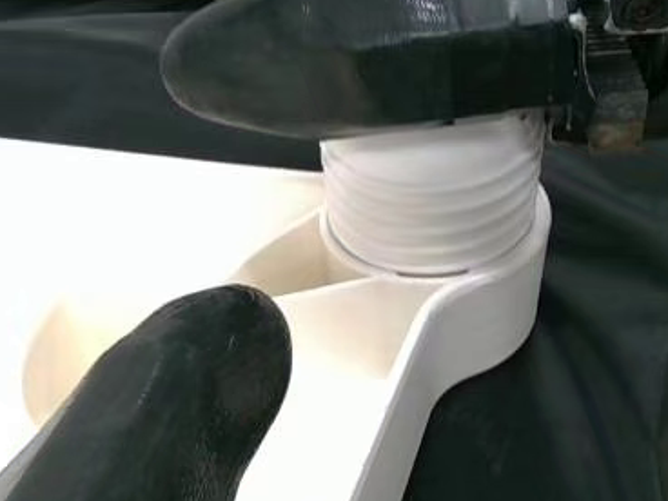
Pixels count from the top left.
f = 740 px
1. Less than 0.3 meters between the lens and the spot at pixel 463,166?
Yes.
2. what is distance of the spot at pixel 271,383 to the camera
I'd estimate 9.6 centimeters.
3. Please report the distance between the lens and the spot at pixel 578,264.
21.5 centimeters, roughly.
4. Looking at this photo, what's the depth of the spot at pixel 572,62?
11.3 centimeters from the camera.
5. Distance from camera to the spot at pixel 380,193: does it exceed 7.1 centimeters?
Yes.
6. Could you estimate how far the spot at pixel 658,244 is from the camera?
Roughly 21.8 centimeters from the viewpoint.
